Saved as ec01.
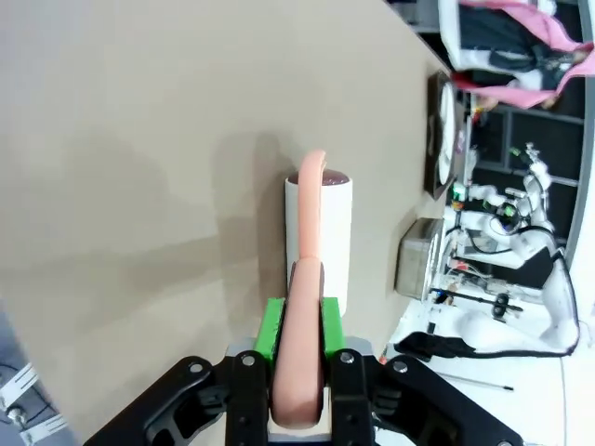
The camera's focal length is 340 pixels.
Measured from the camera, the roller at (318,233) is 0.19 m away.
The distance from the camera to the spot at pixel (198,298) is 0.18 m.
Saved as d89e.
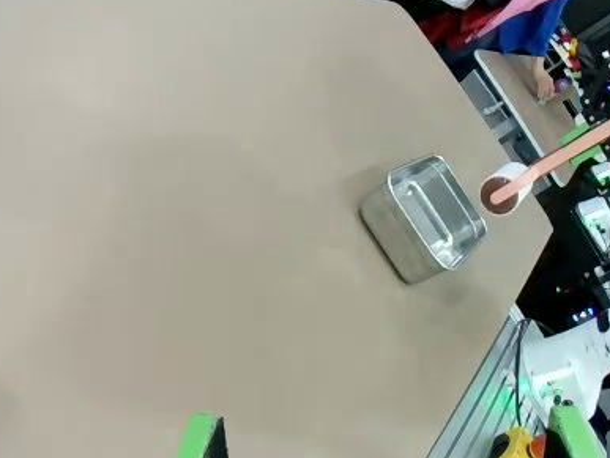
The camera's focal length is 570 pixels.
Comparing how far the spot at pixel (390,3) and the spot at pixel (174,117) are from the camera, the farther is the spot at pixel (390,3).
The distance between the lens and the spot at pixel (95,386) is 0.33 m.
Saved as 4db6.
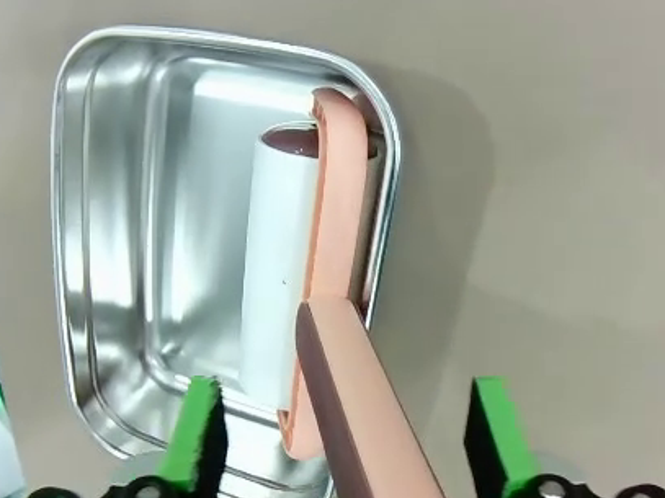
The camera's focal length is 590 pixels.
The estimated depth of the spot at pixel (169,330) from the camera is 0.28 m.
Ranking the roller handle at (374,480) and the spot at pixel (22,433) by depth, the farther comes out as the spot at pixel (22,433).
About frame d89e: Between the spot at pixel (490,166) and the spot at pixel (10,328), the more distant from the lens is the spot at pixel (490,166).
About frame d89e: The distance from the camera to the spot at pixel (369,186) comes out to 0.67 m.
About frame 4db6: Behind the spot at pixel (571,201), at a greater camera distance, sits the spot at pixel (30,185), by 0.07 m.
